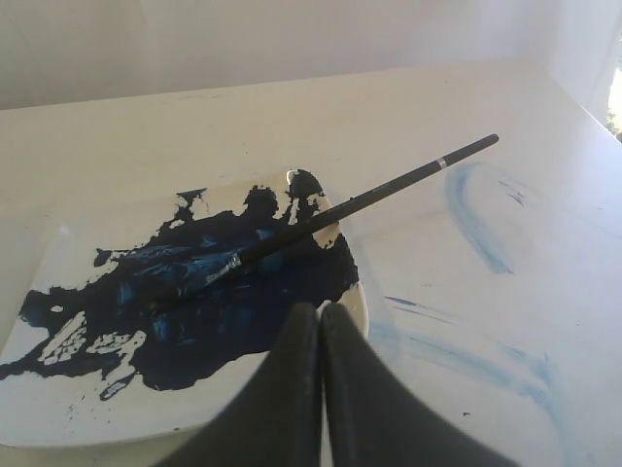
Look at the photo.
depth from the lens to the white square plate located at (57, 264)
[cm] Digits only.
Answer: 39.2
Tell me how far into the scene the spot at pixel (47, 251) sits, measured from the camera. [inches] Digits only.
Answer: 16.0
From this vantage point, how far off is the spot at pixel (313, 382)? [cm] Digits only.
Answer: 9.0
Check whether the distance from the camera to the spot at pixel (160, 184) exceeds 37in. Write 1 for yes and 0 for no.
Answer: 0
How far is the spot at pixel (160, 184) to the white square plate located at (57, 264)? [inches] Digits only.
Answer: 5.4
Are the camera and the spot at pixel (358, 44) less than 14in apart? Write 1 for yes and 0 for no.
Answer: 0
